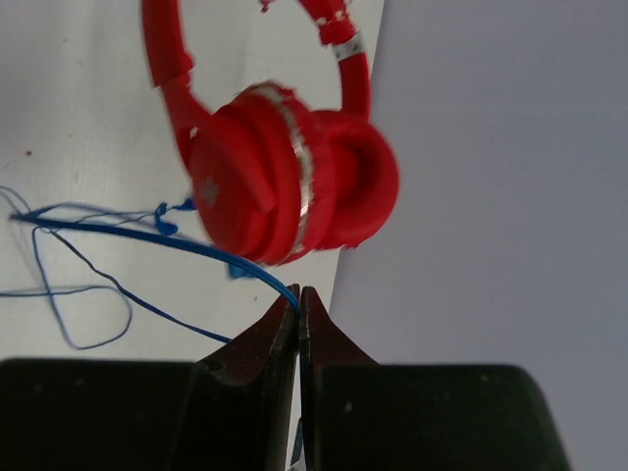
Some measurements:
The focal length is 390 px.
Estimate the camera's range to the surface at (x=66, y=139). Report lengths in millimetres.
347
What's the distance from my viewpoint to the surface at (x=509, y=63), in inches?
23.0
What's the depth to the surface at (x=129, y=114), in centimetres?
38.8
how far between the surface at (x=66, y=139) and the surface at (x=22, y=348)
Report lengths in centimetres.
19.9
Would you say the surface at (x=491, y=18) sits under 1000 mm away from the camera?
yes
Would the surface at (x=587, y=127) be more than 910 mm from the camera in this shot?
no
